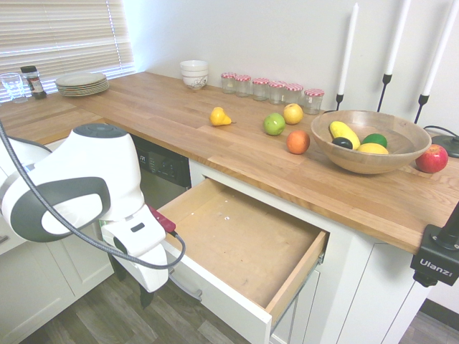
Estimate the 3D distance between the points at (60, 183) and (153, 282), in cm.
20.5
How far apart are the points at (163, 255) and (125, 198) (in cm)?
10.8
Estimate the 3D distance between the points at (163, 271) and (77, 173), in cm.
20.1
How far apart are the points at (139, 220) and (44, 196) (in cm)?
14.4
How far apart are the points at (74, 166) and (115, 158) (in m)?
0.050
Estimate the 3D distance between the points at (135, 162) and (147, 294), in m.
0.252
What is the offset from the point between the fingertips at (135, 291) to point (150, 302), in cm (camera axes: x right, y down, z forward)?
3.9, 1.0, -2.7
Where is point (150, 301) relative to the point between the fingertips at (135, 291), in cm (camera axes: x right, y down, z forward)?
3.9, 0.5, -3.2
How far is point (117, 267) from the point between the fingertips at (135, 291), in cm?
5.8
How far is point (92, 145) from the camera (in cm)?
35.4
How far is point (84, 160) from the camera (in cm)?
35.1
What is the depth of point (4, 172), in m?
0.344
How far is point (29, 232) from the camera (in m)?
0.322
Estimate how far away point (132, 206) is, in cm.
42.2
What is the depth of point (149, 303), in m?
0.526
